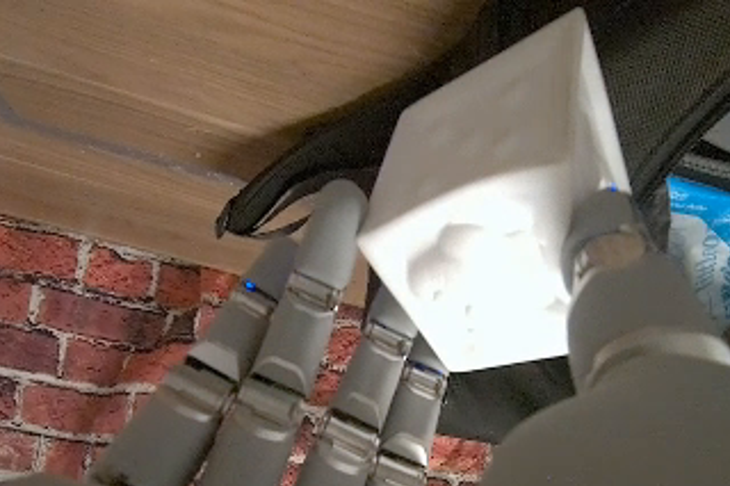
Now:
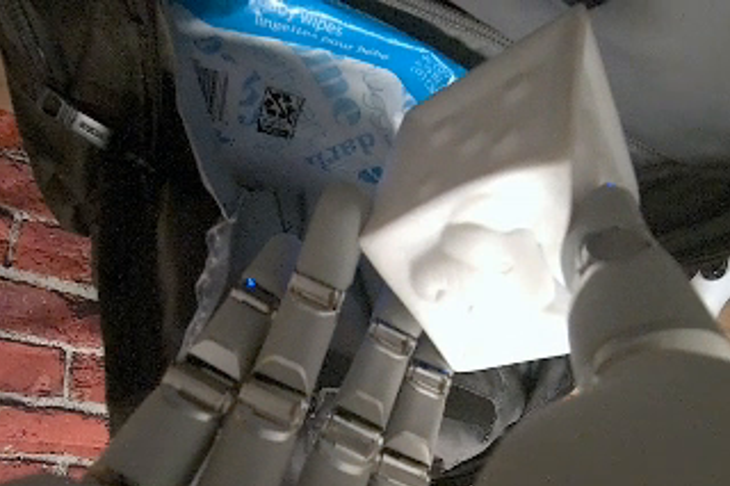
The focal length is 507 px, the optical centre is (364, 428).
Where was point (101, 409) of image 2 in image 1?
out of view
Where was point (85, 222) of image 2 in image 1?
hidden
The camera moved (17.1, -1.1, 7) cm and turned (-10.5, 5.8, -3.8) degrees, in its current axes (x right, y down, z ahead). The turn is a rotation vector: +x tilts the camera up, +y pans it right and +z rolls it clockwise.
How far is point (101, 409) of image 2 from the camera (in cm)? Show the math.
Match in image 1: out of view, so can't triangulate
Depth by eye ≈ 67.5 cm
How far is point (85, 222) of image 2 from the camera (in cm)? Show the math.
Match in image 1: hidden, so can't triangulate
Depth by eye ≈ 31.9 cm
